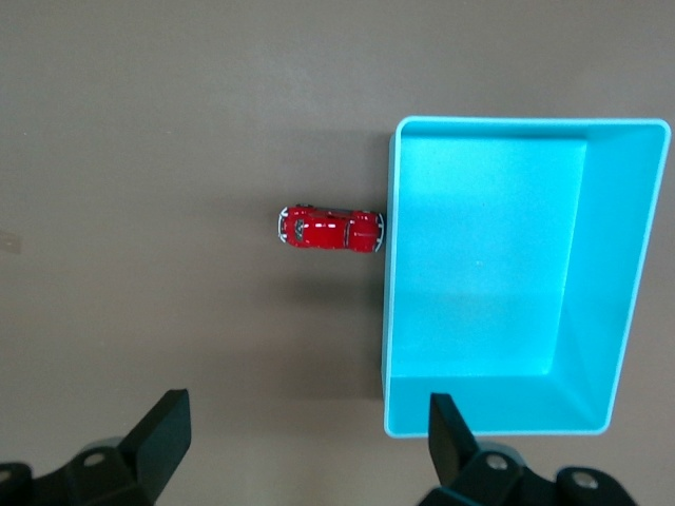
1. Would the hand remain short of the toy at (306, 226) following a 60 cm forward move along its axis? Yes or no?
no
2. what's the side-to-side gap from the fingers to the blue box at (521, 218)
I'd say 22.4 cm to the right.
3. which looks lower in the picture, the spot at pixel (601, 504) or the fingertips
The spot at pixel (601, 504) is lower in the picture.
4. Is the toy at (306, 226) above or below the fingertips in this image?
In the image, the toy at (306, 226) is above the fingertips.
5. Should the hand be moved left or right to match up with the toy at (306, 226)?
Easy: left.
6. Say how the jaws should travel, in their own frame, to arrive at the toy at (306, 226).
Move 2.2 cm to the left, 5.8 cm up and 27.8 cm forward.
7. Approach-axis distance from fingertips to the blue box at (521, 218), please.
Something like 31.5 cm.
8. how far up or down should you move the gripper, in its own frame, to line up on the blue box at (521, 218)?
Go 6.5 cm up.
